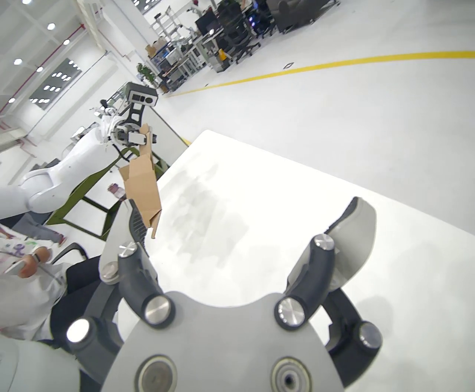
How far is the spot at pixel <162, 57> from me, looking through this camera?
[1] 7.4 meters [2] 2.2 meters [3] 4.1 meters
Answer: 3
Please verify whether the lens is less than 0.1 meters from the spot at pixel <381, 286>.
[1] Yes [2] No
Answer: 2
What's the depth to the spot at pixel <320, 84>?
[1] 1.6 meters [2] 3.6 meters
Answer: 1
how far apart the spot at pixel <246, 8> and the spot at pixel <320, 84>
[1] 2.7 meters [2] 4.7 meters
Answer: 1
In this picture, how far from the camera is the spot at pixel <246, 8>?
[1] 6.3 meters [2] 13.0 meters [3] 3.0 meters
Answer: 3
Can you tell me whether the spot at pixel <342, 105> or the spot at pixel <145, 56> is closer to the camera?
[1] the spot at pixel <145, 56> [2] the spot at pixel <342, 105>
Answer: 2
Give me the depth of the spot at pixel <42, 121>.
[1] 4.2 meters [2] 2.4 meters
Answer: 1
Measure how far the spot at pixel <381, 286> and the spot at pixel <145, 56> are from each other.
[1] 5.8 meters [2] 9.7 meters
Answer: 1
